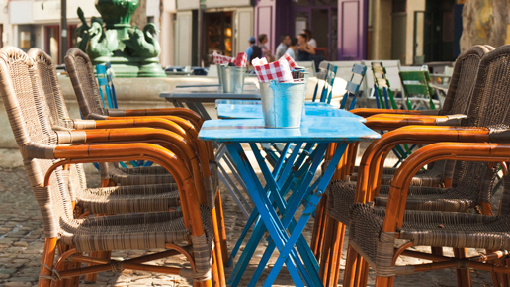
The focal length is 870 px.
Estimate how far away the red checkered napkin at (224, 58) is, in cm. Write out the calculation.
Edges: (212, 56), (233, 63)
True span ≈ 13.4 cm
Span in the image = √((233 − 212)² + (63 − 56)²) = 22 px
Depth = focal length × true span ÷ span in the image = 870 × 13.4 ÷ 22 = 529.9 cm
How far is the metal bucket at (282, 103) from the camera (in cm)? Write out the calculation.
Edges: (282, 82), (282, 127)
True span ≈ 15.3 cm
Span in the image = 127 − 82 = 45 px
Depth = focal length × true span ÷ span in the image = 870 × 15.3 ÷ 45 = 295.8 cm
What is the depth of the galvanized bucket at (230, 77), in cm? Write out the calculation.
Edges: (218, 71), (246, 71)
True span ≈ 16.9 cm
Span in the image = 246 − 218 = 28 px
Depth = focal length × true span ÷ span in the image = 870 × 16.9 ÷ 28 = 525.1 cm
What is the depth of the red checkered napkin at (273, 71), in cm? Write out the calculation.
Edges: (254, 69), (290, 69)
True span ≈ 12.5 cm
Span in the image = 290 − 254 = 36 px
Depth = focal length × true span ÷ span in the image = 870 × 12.5 ÷ 36 = 302.1 cm
